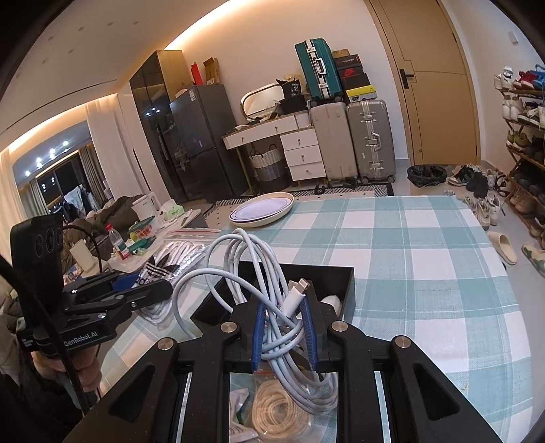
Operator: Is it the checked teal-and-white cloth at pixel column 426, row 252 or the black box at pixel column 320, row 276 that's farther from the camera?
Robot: the checked teal-and-white cloth
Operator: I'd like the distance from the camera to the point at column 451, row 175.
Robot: 4.7 ft
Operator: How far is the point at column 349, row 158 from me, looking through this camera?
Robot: 5.5 ft
